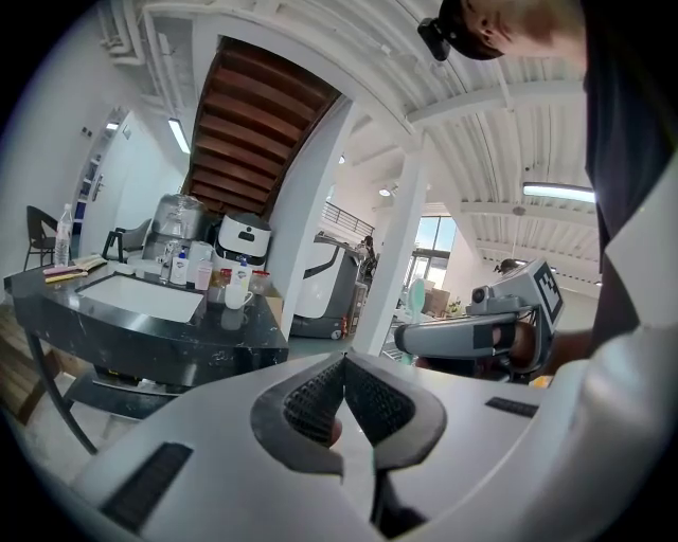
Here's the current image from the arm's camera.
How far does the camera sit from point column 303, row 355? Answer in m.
1.27 metres
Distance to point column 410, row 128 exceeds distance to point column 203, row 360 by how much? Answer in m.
0.91 metres
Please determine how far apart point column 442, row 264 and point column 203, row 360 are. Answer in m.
7.17 metres
